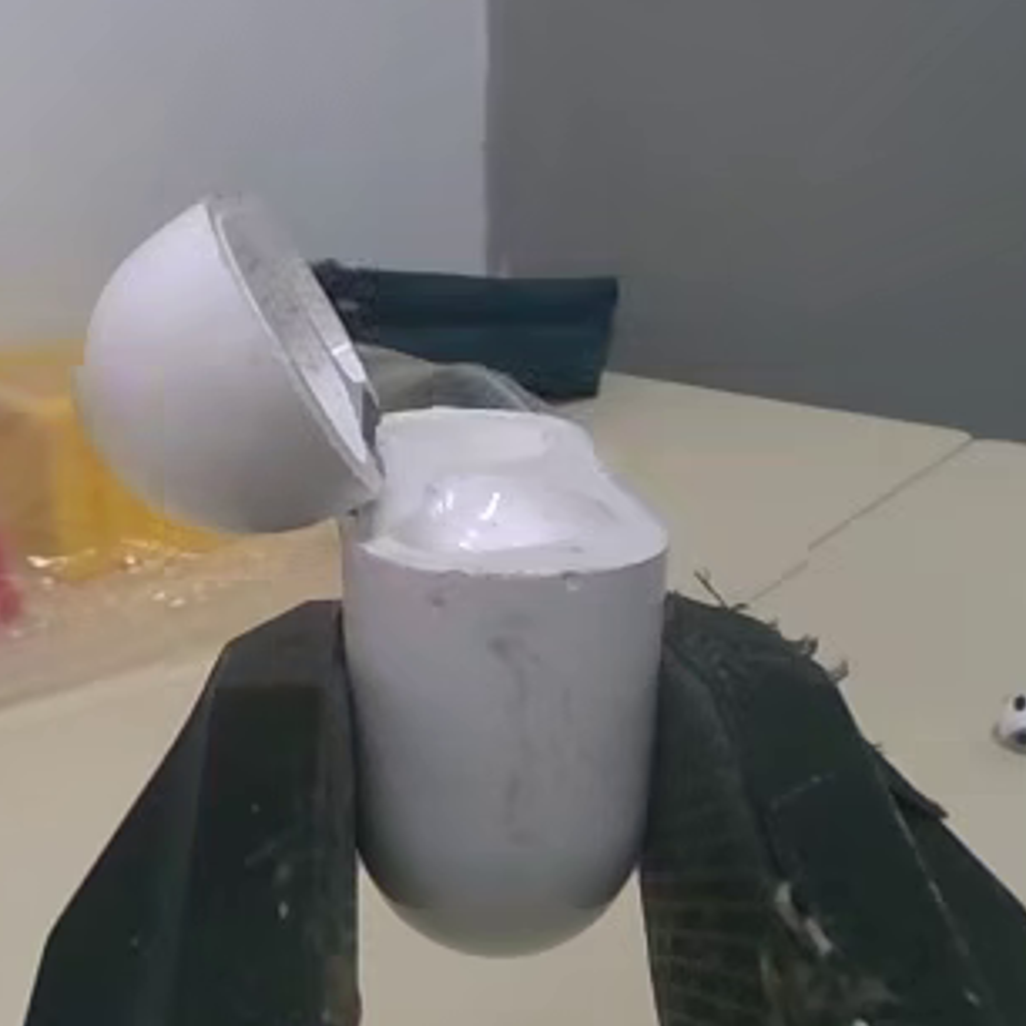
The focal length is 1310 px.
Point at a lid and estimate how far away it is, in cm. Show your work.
Location: (226, 390)
Endpoints: (141, 248), (299, 525)
Size in pixels = √((299 − 141)² + (525 − 248)²) = 319 px
Physical size ≈ 2.0 cm
Distance from the camera = focal length × physical size ÷ size in pixels = 1310 × 2.0 ÷ 319 = 8.2 cm
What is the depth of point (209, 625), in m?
0.48
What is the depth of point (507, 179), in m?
0.95
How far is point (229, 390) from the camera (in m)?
0.08
